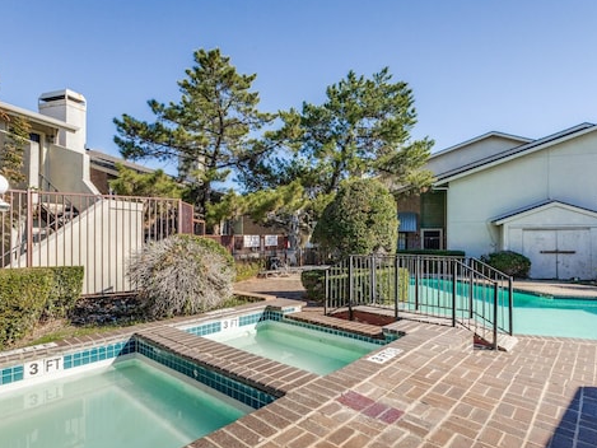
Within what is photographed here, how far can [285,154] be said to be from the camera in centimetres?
1709

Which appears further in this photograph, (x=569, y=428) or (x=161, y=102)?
(x=161, y=102)

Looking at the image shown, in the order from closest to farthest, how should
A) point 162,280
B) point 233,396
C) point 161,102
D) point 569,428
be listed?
point 569,428 < point 233,396 < point 162,280 < point 161,102

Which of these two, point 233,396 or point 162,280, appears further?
point 162,280

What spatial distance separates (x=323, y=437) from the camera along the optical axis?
246cm

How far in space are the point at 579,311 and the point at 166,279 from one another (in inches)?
452

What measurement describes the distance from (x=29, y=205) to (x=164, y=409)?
574 centimetres

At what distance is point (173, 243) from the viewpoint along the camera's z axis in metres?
7.30

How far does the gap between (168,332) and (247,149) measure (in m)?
12.4

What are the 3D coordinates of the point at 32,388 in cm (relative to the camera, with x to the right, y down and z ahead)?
(-349, 216, 432)

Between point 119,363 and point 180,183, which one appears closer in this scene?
point 119,363

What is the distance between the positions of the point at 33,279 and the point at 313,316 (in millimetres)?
4864

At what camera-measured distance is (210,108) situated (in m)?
14.8

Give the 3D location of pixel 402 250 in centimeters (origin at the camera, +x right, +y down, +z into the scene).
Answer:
(641, 163, 2078)

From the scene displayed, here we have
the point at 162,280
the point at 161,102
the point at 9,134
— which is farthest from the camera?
the point at 161,102

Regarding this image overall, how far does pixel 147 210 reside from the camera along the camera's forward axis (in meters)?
9.46

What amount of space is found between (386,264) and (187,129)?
1128cm

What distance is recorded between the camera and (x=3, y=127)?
1328 cm

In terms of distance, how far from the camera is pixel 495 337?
16.5 ft

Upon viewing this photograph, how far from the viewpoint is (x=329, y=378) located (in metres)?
3.55

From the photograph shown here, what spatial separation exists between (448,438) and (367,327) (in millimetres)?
3644

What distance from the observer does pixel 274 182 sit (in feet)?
56.1

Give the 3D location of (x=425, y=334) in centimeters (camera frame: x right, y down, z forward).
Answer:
(198, 172, 519)
